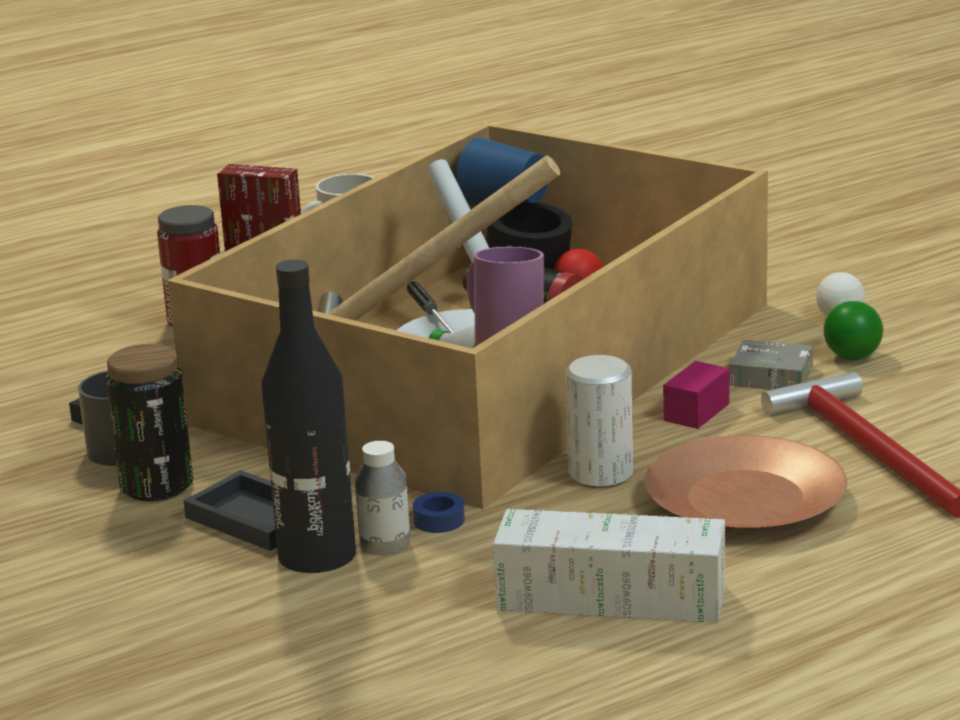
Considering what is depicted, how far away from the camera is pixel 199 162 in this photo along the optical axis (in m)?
3.237

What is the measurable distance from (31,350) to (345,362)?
55.3cm

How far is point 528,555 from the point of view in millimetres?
1999

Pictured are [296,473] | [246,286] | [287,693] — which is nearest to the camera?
[287,693]

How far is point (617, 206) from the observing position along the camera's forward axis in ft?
8.910

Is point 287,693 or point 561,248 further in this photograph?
point 561,248

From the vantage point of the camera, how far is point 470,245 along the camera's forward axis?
251.6 centimetres

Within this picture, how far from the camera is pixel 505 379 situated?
219.6 centimetres

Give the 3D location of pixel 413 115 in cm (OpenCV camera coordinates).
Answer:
(-10.2, -37.6, 339.4)

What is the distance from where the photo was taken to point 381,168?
3.174 m

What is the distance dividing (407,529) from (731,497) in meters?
0.328

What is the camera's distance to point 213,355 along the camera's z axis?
2356 millimetres

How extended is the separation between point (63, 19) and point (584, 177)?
5.266ft

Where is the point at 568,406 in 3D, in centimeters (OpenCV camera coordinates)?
(8.9, 4.7, 222.3)

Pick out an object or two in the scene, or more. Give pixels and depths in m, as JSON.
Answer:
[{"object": "bottle", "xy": [306, 437], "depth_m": 2.049}, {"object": "mug", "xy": [503, 288], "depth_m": 2.278}]

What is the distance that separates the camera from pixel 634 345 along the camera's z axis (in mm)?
2402

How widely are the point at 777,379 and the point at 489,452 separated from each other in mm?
397

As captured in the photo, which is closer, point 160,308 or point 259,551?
point 259,551
